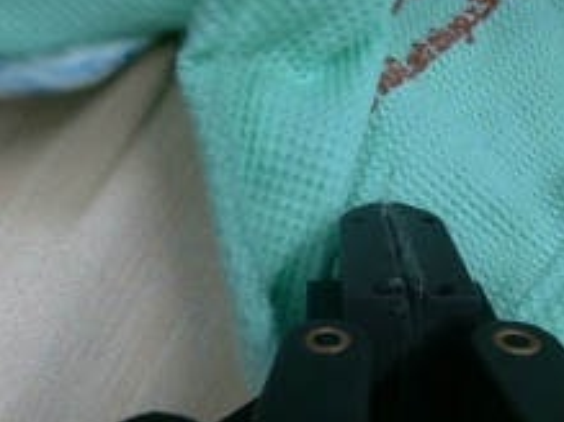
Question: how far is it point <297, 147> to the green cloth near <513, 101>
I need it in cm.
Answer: About 6.2 cm

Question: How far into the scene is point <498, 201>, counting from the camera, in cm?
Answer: About 11.8 cm

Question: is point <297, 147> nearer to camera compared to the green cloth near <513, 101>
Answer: Yes

